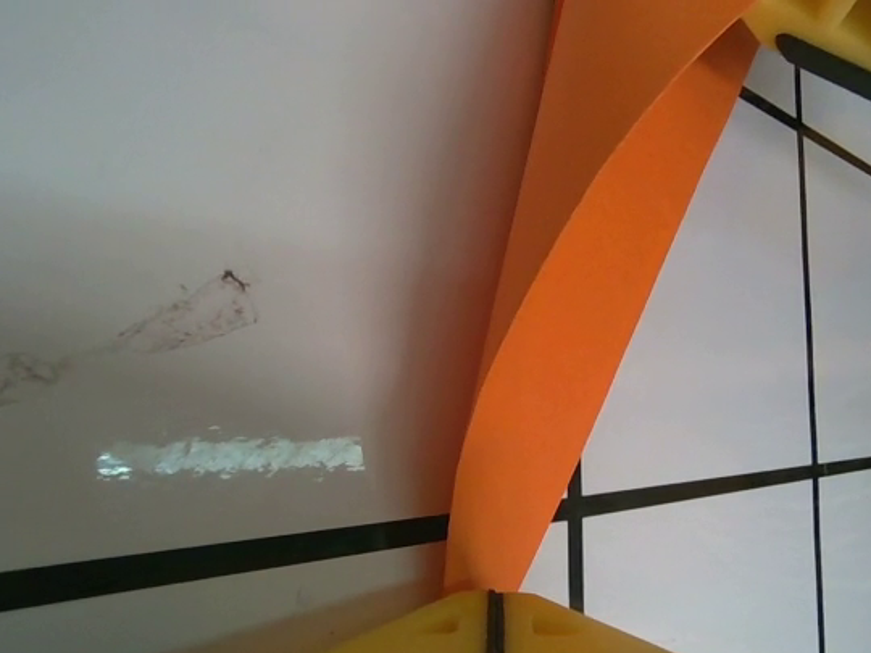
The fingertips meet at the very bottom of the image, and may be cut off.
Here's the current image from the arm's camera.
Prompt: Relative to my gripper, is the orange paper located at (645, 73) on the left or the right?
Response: Right

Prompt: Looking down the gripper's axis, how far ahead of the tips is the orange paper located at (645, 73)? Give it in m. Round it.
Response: 0.04 m

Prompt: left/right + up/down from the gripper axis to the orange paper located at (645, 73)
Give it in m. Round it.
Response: Right 0.02 m, then up 0.07 m

